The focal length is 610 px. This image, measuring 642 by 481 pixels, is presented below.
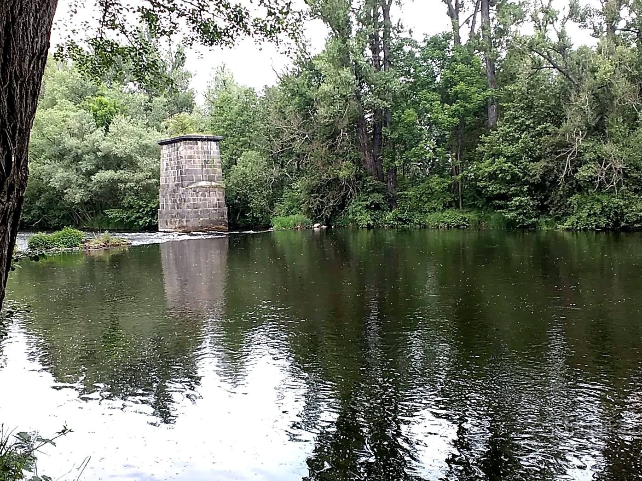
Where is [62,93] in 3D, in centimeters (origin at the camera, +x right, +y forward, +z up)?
(-1501, 3454, 858)

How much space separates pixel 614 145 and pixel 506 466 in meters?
20.0

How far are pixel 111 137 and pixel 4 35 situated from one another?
28.7m

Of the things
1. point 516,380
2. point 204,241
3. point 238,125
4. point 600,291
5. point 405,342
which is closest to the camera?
point 516,380

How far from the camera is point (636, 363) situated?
17.3 feet

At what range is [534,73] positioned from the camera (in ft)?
76.0

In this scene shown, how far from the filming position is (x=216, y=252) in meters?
16.5

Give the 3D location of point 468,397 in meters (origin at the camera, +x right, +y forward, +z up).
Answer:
(1.08, 4.50, -1.15)

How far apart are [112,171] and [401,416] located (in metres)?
26.4

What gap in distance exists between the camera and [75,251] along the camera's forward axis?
17254 mm

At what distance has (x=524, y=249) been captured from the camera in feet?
49.7

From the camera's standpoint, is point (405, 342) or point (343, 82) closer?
point (405, 342)

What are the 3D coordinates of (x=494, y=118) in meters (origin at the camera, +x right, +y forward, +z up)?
(7.36, 26.19, 5.20)

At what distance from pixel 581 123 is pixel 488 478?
2051 cm

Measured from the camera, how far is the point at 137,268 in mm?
12772

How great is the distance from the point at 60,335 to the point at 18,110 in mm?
5120

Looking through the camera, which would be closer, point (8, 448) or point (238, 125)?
point (8, 448)

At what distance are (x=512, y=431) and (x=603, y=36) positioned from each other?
21714 millimetres

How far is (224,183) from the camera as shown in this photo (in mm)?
27244

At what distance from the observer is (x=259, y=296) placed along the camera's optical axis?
9.00 metres

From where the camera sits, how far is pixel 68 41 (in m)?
5.58

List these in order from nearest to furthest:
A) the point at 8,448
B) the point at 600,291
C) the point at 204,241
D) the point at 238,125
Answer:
the point at 8,448
the point at 600,291
the point at 204,241
the point at 238,125
